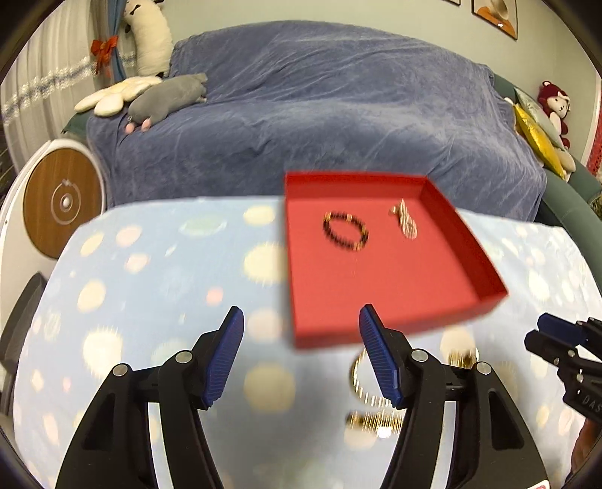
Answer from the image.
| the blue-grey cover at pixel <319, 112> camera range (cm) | 73.1 |
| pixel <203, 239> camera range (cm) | 30.0 |
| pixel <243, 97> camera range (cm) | 91.2 |
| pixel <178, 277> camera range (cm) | 25.7 |
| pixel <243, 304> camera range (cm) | 23.6 |
